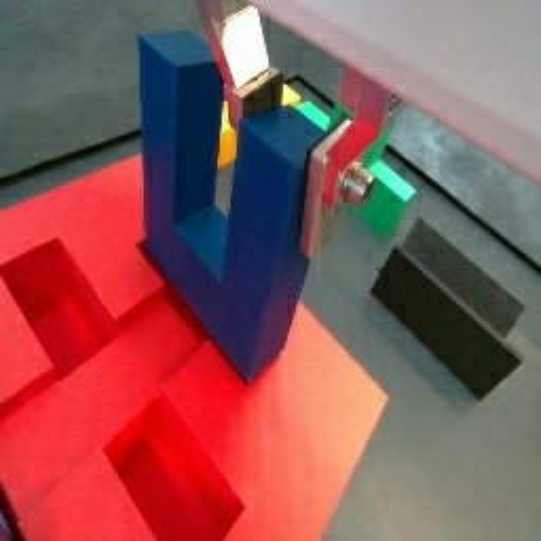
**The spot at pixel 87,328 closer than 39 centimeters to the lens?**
Yes.

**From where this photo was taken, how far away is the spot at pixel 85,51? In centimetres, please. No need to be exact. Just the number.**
32

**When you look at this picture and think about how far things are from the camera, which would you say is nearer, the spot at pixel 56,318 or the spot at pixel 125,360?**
spot at pixel 125,360

